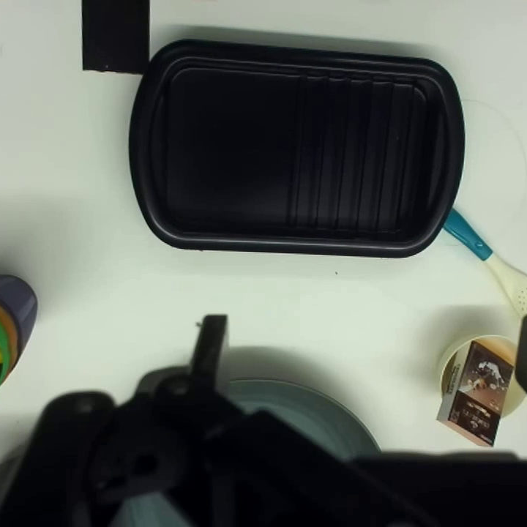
In this picture, how far from the camera is the cardboard box seen at (x=481, y=370)?
a. 235 cm b. 47 cm c. 137 cm d. 80 cm
Answer: b.
Before the grasp: does the cardboard box seen at (x=481, y=370) fit within a 2.1 cm grip aperture?
a. Yes b. No
Answer: b.
In the real world, how long is the cardboard box seen at (x=481, y=370)?
a. 4 cm b. 3 cm c. 9 cm d. 6 cm
Answer: c.
